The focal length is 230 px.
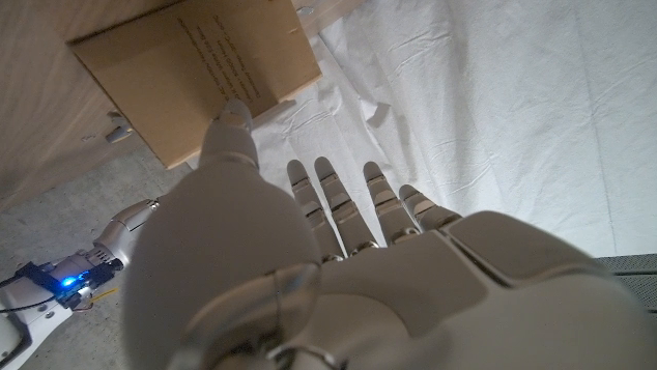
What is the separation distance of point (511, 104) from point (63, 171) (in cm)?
103.5

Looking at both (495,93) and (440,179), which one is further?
(440,179)

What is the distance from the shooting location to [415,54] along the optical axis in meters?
0.592

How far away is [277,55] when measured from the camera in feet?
0.633

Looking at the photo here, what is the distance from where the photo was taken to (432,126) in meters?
0.659

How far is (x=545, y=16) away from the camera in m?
0.486

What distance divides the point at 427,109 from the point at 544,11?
265 millimetres

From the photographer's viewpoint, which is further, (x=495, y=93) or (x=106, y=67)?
(x=495, y=93)

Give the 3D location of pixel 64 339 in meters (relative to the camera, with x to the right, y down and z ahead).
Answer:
(-0.696, 0.375, 0.589)

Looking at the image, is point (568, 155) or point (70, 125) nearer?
point (70, 125)

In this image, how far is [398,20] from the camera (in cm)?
56.8

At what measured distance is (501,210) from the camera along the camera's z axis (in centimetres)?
70.1

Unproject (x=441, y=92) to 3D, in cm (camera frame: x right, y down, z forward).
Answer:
(29.6, -22.1, 61.3)

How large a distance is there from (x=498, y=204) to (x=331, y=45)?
0.646 metres

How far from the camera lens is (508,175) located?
64.6 centimetres

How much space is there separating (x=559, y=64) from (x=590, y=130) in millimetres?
171

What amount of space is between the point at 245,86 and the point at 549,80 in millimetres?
677

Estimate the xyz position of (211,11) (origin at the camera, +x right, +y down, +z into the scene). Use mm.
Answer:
(-85, -115, 170)

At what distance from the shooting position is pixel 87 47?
144mm

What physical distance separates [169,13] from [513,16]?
0.639 meters

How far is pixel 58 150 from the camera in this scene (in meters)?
0.331

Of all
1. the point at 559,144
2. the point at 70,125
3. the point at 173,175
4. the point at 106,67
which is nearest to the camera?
the point at 106,67

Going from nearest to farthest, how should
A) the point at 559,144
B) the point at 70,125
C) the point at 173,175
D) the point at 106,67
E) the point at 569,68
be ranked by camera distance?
the point at 106,67 → the point at 70,125 → the point at 569,68 → the point at 559,144 → the point at 173,175
